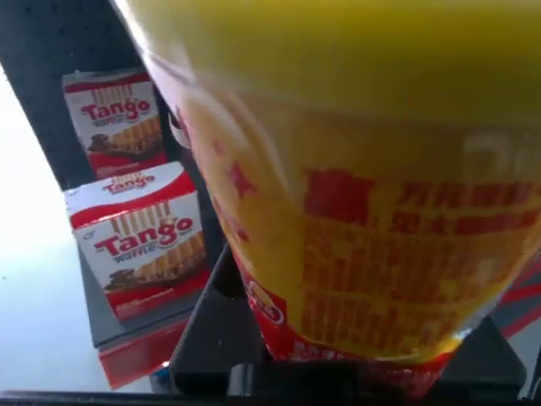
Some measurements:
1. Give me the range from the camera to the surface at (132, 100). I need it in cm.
Around 41.6 centimeters.
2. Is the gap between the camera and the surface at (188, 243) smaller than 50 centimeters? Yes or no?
Yes.
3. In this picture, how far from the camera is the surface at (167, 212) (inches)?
Around 11.1 inches.
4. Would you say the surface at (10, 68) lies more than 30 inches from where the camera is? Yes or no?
No.
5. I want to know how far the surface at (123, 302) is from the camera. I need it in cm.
Around 31.8 centimeters.
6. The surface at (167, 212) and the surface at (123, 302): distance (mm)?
Around 97 millimeters.
